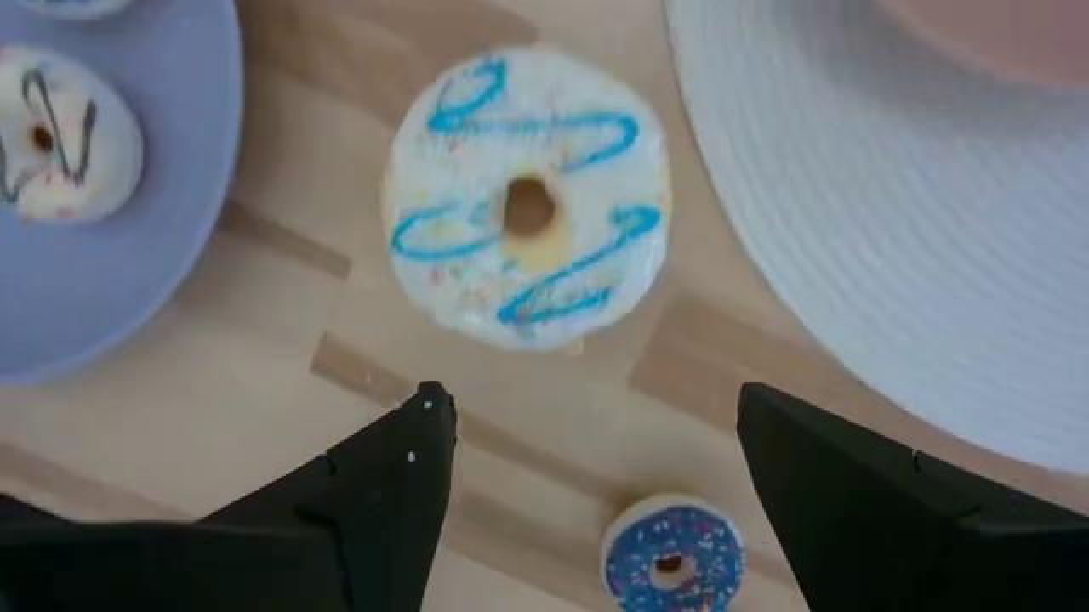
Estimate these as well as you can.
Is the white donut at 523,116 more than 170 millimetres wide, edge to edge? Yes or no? No
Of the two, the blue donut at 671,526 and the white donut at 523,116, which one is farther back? The blue donut
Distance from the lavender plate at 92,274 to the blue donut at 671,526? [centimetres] 20.5 centimetres
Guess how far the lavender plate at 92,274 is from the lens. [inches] 6.9 inches
